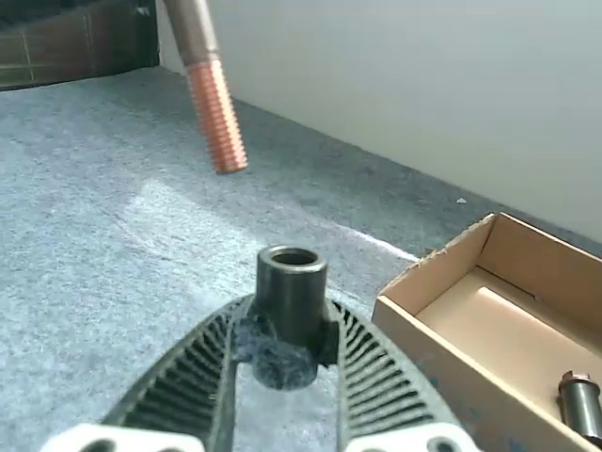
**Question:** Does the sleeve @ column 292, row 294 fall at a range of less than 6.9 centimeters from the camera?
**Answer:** no

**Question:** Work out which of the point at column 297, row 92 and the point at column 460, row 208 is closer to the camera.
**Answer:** point at column 460, row 208

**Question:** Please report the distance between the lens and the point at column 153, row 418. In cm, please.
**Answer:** 7.9

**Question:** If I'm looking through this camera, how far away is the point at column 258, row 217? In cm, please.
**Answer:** 37.7

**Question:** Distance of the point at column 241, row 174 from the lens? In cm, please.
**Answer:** 44.1

